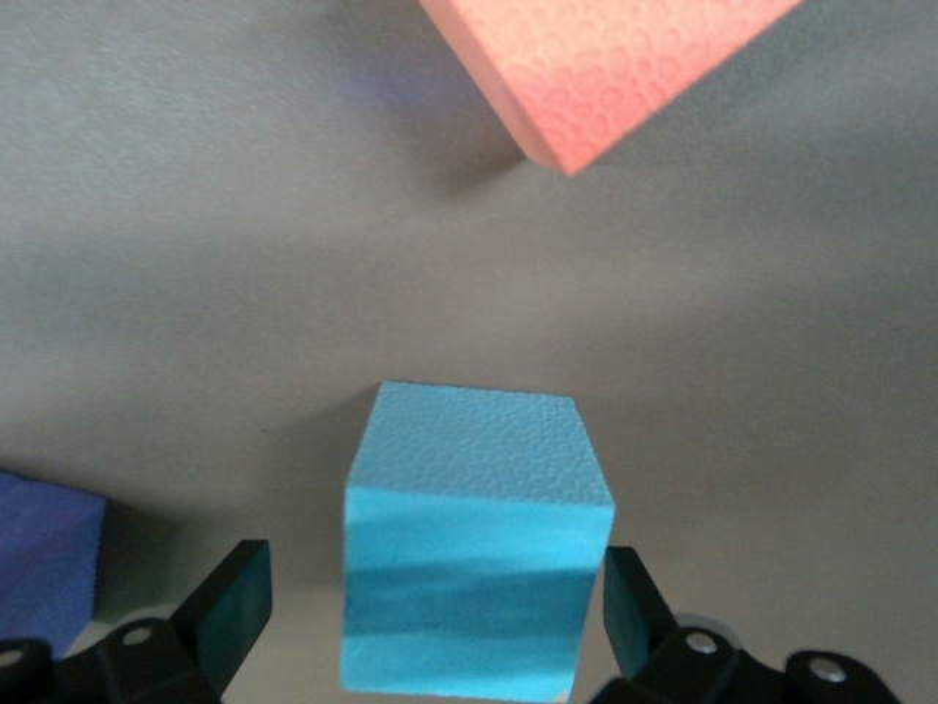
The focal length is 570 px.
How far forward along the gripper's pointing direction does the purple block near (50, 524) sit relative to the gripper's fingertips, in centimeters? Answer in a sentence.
The forward distance from the fingertips along the approach axis to the purple block near (50, 524) is 0.8 cm.
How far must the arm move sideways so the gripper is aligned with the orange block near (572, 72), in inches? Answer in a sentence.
The left-right offset of the orange block near (572, 72) with respect to the end effector is 1.0 in to the right.
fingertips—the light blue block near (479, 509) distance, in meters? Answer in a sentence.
The gap from the gripper tips to the light blue block near (479, 509) is around 0.055 m.
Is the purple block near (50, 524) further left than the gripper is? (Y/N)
Y
